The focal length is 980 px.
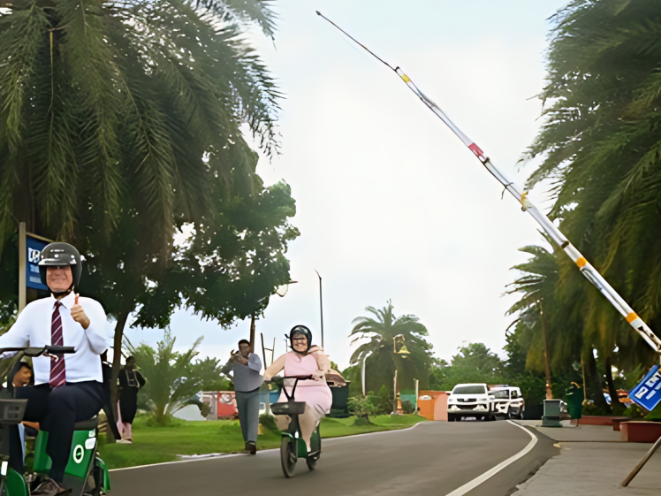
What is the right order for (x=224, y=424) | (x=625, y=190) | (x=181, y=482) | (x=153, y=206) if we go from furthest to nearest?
1. (x=224, y=424)
2. (x=625, y=190)
3. (x=153, y=206)
4. (x=181, y=482)

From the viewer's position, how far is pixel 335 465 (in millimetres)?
14707

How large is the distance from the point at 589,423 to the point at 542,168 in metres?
20.5

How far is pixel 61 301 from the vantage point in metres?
6.47

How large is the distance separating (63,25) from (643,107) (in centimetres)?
1015

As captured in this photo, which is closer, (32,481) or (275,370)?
(32,481)

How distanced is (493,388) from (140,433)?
3209cm

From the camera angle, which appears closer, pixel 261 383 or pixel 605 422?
pixel 261 383

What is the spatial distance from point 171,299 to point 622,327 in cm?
1207

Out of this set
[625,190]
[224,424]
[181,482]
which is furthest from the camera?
[224,424]

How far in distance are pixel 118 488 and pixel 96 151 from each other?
537 cm

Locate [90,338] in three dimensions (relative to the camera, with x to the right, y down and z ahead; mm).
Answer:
(-1604, 604, 6458)

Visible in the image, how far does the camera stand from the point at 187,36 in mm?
15726

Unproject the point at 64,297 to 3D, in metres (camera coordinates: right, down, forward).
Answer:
(-1.80, 0.34, 6.52)

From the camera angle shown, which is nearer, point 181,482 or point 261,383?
point 181,482

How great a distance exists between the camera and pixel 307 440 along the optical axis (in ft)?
42.3

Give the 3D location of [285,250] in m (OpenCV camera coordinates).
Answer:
(-1.17, 0.07, 25.50)

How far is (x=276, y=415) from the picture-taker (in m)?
12.6

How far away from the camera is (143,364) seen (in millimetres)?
31612

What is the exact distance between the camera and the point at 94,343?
6.49m

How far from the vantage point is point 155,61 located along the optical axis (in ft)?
50.4

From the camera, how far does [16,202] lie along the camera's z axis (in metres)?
15.1

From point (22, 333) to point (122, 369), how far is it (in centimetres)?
1415
